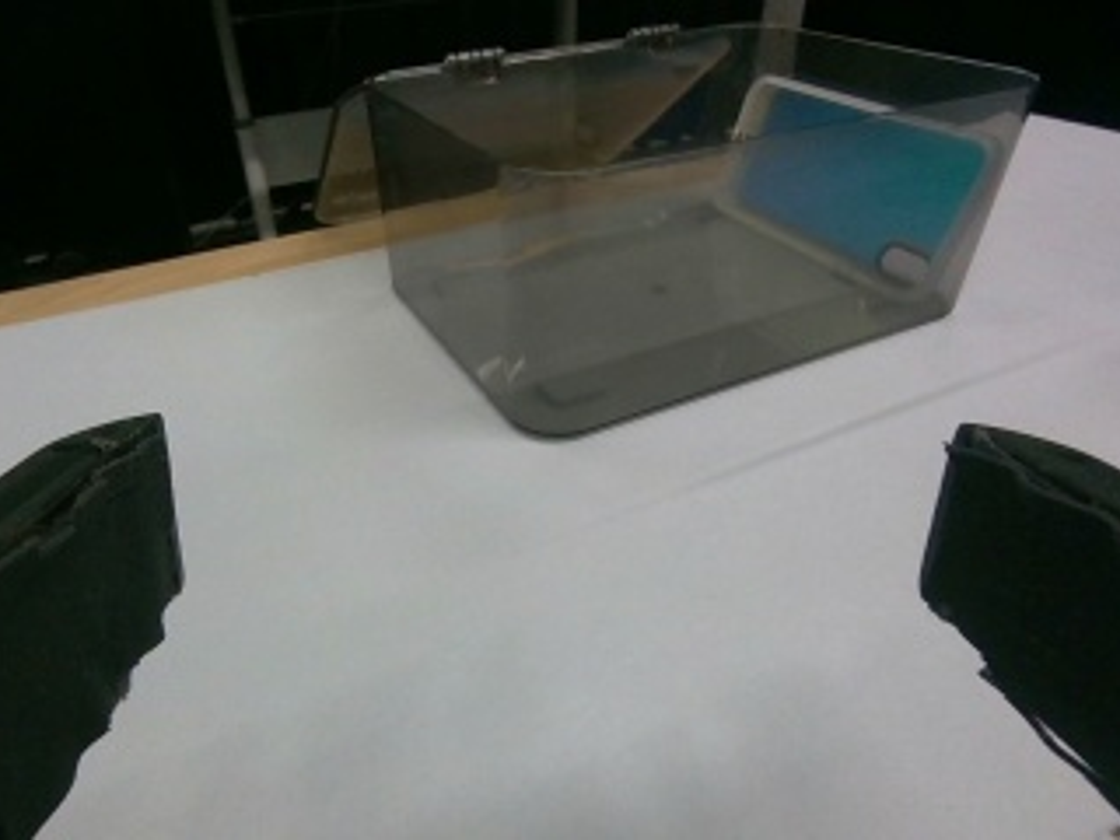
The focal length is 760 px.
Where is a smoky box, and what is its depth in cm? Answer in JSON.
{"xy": [684, 211], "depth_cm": 24.1}
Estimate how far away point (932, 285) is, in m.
0.32
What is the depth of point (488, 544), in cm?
23.5
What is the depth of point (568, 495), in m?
0.25
